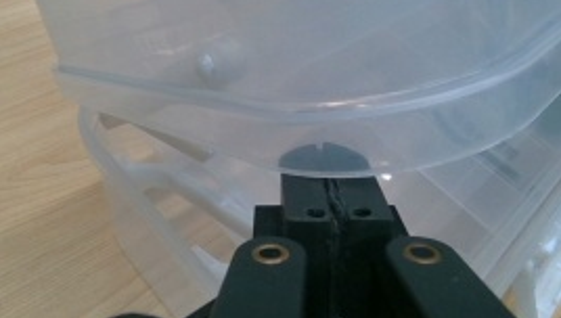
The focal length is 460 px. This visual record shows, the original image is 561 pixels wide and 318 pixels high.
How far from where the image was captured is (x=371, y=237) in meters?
0.082

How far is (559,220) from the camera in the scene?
0.704 feet

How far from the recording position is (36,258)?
255 millimetres

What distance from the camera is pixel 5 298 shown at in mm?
238

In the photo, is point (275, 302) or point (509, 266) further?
point (509, 266)

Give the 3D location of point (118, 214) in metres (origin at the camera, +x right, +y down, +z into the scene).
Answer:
(-0.095, 0.032, 0.264)

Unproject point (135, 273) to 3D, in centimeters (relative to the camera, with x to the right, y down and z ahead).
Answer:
(-8.4, 6.6, 26.1)

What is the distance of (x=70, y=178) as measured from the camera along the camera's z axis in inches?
11.45

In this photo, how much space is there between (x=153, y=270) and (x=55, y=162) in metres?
0.110

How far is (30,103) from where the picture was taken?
0.321m

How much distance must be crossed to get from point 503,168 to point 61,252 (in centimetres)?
31.7

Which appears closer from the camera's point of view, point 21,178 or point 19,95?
point 21,178

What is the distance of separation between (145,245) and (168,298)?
31 millimetres

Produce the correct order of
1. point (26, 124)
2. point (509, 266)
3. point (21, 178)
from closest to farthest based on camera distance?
point (509, 266)
point (21, 178)
point (26, 124)

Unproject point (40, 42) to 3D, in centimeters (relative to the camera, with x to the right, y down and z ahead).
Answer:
(-19.4, -9.4, 36.1)

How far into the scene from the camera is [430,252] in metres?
0.074

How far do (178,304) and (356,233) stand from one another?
0.612 feet

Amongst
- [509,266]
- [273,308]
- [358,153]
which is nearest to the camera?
[273,308]

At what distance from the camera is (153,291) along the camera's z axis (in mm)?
255

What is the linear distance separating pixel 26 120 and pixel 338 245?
298 mm

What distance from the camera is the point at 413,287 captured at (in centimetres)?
6.5

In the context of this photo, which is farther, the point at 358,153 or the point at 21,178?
the point at 21,178

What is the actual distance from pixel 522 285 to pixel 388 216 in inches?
6.74
